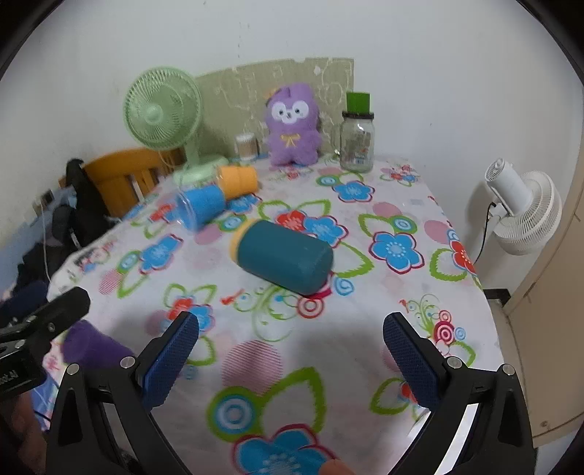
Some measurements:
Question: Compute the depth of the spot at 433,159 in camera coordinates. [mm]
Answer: 543 mm

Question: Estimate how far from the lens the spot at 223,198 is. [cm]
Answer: 38.0 cm

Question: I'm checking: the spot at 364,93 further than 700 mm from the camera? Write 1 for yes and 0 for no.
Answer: 0

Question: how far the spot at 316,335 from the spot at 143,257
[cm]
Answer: 31.2 cm

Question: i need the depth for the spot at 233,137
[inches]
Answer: 24.0 in

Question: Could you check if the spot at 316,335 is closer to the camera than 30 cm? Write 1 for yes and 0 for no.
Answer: 1

